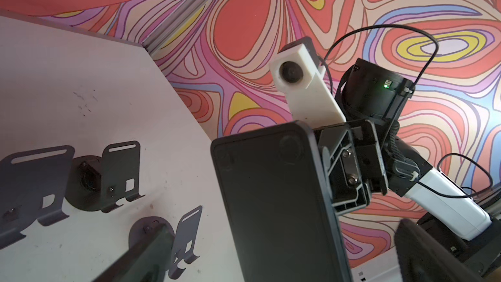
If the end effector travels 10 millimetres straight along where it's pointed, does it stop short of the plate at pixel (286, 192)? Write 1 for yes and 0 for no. 1
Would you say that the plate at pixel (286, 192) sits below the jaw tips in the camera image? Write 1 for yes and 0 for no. 0
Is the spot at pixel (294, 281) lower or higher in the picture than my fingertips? lower
